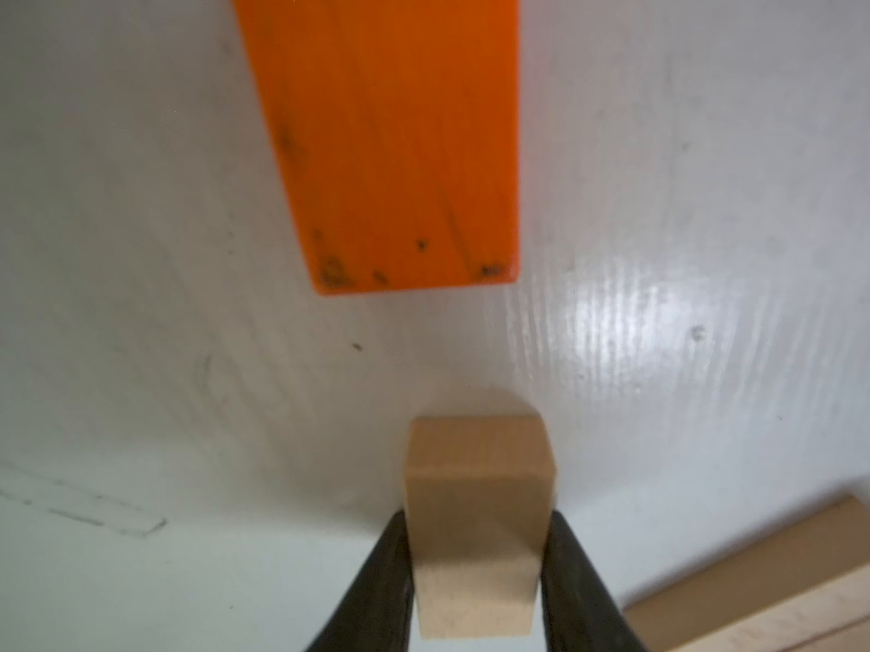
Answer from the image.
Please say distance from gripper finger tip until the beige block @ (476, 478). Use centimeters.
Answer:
Approx. 3.4 cm.
